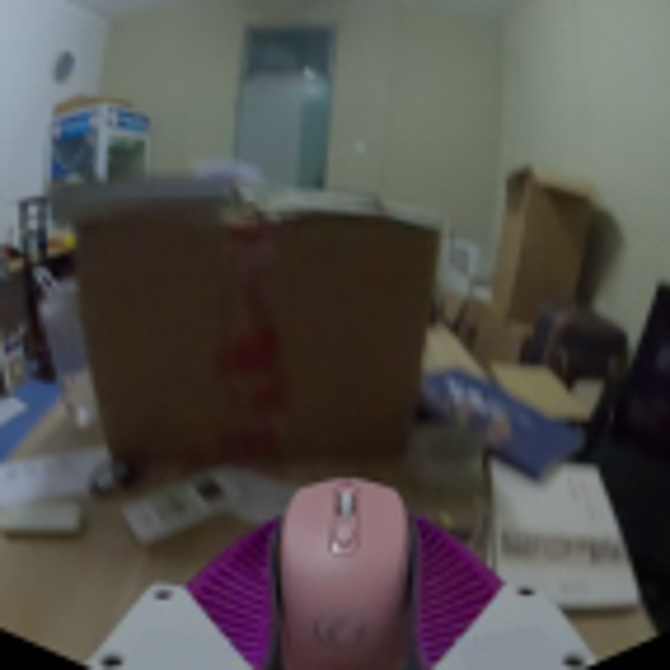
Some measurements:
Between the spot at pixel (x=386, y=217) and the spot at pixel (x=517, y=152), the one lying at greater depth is the spot at pixel (x=517, y=152).
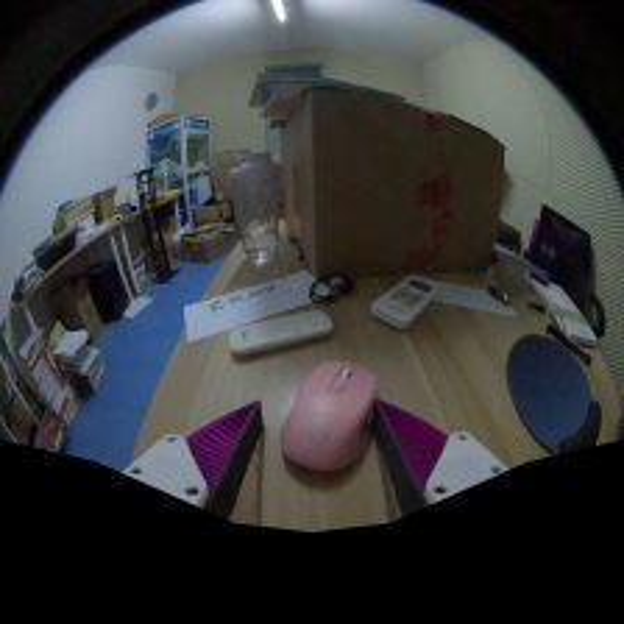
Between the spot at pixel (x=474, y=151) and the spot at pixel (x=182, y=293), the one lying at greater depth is the spot at pixel (x=182, y=293).
